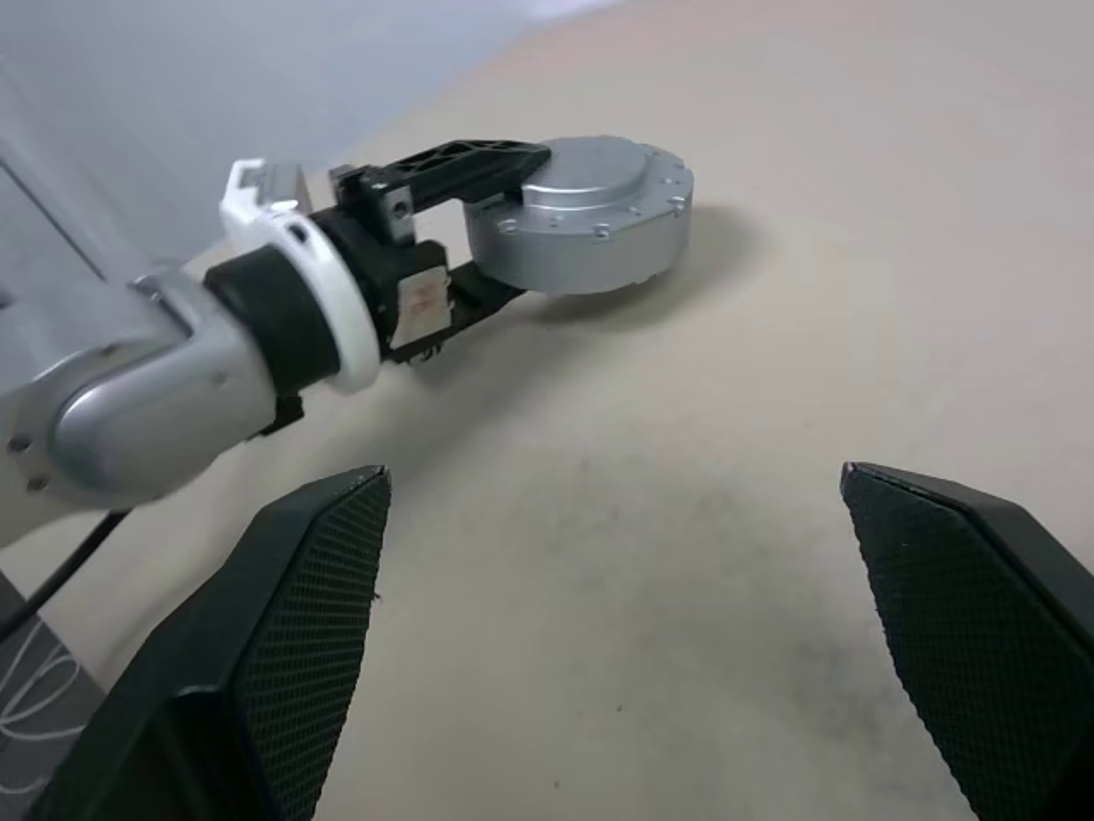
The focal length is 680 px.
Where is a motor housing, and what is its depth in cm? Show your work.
Position in the image: (588, 214)
Edge pixels: (466, 221), (691, 210)
Apparent span = sqrt((691 - 466)**2 + (221 - 210)**2) = 225 px
Physical span ~ 8.7 cm
Distance = focal length * physical span / apparent span = 680 * 8.7 / 225 = 26.3 cm
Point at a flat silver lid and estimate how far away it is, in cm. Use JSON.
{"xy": [599, 173], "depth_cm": 25.4}
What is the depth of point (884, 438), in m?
0.192
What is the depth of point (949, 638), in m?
0.076
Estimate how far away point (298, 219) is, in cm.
21.1
